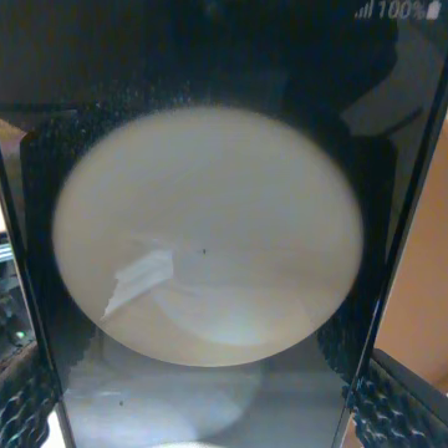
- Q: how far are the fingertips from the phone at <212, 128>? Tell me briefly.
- About 5.7 cm.
